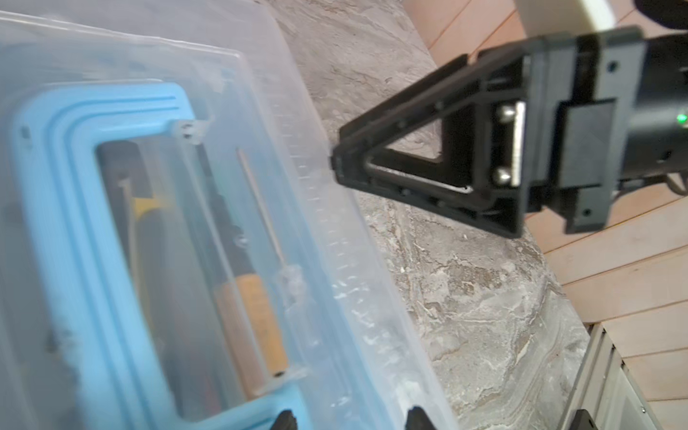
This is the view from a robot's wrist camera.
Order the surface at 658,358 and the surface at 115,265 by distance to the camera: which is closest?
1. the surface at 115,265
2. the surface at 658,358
1

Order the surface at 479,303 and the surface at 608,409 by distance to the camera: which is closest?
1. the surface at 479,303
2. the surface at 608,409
1

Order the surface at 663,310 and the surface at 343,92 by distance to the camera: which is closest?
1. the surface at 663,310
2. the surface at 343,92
2

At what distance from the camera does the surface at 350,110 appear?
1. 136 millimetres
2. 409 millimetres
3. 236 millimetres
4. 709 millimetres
2

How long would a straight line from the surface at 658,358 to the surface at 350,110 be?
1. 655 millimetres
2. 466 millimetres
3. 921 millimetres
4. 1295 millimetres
1

